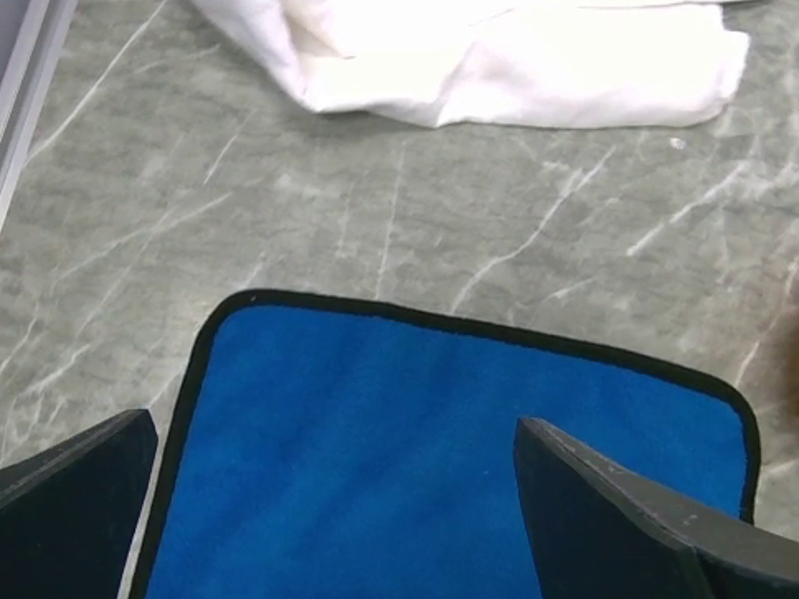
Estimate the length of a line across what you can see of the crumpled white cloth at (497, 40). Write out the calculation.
Physical size ~ 24.8 cm
Edges: (231, 40), (748, 40)
Apparent size = 748 - 231 = 517 px
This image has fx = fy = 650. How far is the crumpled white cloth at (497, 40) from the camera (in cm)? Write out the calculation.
Distance from the camera = focal length * physical size / apparent size = 650 * 24.8 / 517 = 31.2 cm
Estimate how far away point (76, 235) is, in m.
0.32
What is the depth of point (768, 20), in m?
0.34
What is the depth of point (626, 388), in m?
0.31
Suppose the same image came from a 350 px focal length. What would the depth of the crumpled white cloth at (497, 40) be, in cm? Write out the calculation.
Distance from the camera = focal length * physical size / apparent size = 350 * 24.8 / 517 = 16.8 cm
